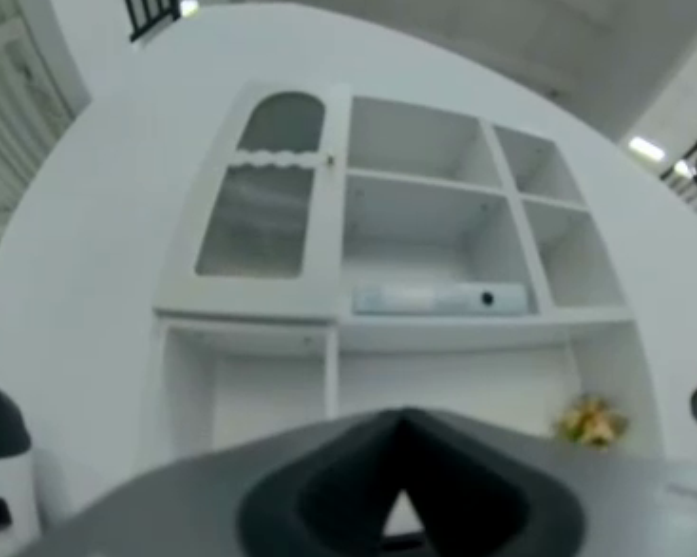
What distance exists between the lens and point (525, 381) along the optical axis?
628 mm

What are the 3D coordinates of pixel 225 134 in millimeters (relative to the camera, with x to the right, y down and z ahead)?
(-284, -317, 586)

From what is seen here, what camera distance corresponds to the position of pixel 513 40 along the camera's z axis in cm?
323.8

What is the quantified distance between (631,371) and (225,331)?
86.6 centimetres

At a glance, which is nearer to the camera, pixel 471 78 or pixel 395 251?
pixel 395 251

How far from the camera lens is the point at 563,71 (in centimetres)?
342.3

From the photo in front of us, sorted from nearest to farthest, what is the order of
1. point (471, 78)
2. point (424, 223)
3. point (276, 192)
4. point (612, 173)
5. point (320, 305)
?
point (320, 305), point (276, 192), point (424, 223), point (612, 173), point (471, 78)

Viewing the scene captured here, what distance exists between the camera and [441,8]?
3.067 m

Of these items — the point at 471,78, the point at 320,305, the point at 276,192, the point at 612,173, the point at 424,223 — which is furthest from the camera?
the point at 471,78

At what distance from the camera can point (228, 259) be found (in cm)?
46.4

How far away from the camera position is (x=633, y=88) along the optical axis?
104.82 inches

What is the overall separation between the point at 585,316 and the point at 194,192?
2.702ft

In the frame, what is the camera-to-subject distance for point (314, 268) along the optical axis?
460 mm

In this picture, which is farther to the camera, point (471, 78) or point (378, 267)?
point (471, 78)

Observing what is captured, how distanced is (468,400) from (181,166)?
1090mm

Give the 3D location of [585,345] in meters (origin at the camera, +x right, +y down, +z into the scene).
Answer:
(0.649, 0.195, 0.617)

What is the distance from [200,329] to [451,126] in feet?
2.714

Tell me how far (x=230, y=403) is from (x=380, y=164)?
815 millimetres

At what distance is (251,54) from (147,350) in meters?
1.458

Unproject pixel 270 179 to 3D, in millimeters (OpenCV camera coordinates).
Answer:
(-155, -191, 542)

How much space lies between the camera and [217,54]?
1232mm

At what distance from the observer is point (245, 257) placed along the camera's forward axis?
46.8cm

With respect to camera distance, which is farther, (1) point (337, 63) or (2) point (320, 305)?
(1) point (337, 63)
